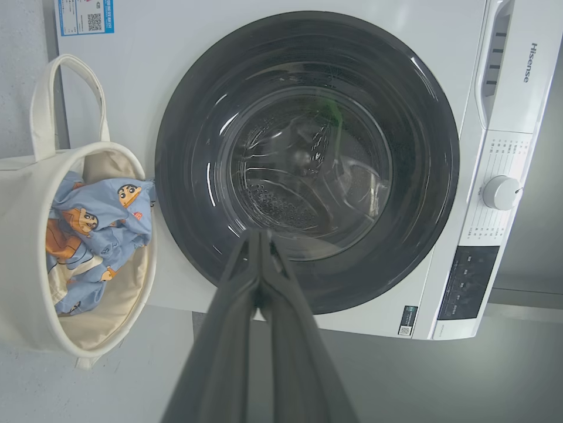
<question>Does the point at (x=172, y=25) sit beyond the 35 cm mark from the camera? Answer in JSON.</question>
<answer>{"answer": true}</answer>
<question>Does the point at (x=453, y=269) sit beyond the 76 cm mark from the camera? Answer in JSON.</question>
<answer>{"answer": false}</answer>
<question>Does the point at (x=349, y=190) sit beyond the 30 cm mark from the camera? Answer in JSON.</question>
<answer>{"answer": true}</answer>
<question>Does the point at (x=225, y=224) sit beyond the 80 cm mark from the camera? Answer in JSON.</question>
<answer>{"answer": false}</answer>
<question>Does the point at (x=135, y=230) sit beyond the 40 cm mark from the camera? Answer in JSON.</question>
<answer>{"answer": true}</answer>
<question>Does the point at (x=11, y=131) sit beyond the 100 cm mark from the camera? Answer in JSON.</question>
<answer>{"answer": false}</answer>
